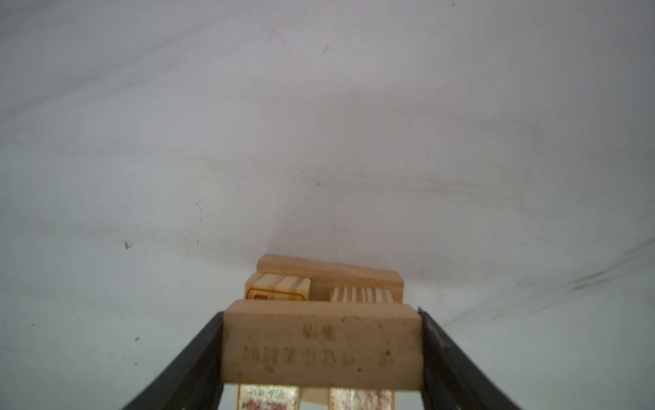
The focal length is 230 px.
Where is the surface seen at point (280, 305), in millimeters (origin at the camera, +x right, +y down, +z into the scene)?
(-16, 42, 93)

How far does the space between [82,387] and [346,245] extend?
0.18 metres

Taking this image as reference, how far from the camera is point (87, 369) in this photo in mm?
138

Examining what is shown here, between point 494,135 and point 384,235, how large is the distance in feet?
0.26

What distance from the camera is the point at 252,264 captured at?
132 millimetres

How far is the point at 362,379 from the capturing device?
0.09 meters

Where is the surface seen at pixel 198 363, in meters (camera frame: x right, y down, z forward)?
(-0.037, 0.048, 0.070)

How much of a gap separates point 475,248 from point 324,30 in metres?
0.14

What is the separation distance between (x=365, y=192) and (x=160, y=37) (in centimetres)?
14.5

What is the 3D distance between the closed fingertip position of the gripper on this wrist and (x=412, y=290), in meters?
0.06

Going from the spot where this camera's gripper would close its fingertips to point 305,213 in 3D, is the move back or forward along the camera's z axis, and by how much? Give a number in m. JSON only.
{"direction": "forward", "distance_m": 0.036}

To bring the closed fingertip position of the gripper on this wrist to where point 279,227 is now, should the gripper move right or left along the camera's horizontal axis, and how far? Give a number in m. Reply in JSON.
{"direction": "left", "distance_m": 0.022}

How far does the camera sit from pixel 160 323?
0.443 feet

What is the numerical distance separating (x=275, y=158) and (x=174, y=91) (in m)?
0.07

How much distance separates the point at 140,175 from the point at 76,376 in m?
0.12

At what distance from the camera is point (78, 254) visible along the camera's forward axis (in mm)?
137

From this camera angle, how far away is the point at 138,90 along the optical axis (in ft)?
0.44

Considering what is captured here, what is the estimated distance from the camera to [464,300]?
12.6 centimetres

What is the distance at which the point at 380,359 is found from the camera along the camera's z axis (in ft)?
0.28

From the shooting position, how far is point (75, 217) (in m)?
0.14

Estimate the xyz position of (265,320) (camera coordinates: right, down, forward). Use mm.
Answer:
(-21, 45, 87)

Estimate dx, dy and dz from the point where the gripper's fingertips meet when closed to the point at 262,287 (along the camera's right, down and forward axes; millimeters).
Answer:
(-25, -12, 8)
